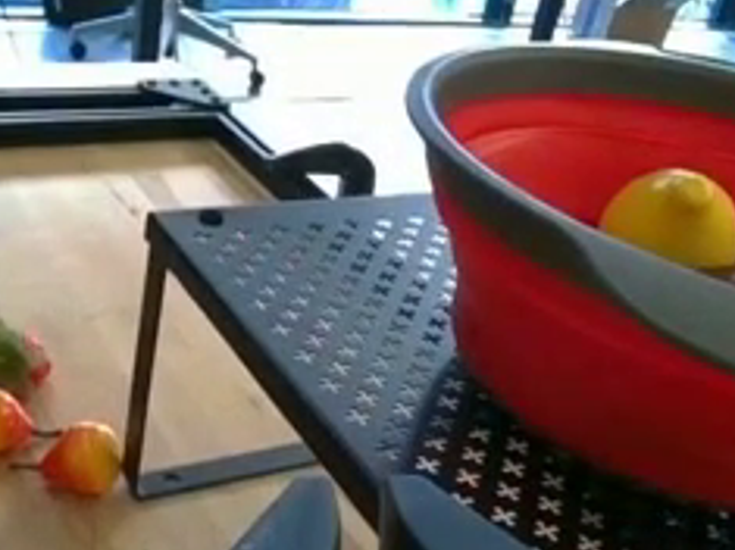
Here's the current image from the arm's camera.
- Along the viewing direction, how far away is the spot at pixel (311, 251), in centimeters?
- The spot at pixel (311, 251) sits about 37.4 centimeters away.
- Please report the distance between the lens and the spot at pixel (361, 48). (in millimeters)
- It's 3892 millimeters away.
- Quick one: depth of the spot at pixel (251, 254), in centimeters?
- I'd say 36.2 centimeters.
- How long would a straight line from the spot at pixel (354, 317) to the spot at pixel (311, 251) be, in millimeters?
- It's about 48 millimeters.
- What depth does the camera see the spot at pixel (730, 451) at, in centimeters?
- I'd say 24.8 centimeters.
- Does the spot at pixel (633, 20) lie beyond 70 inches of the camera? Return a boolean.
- true
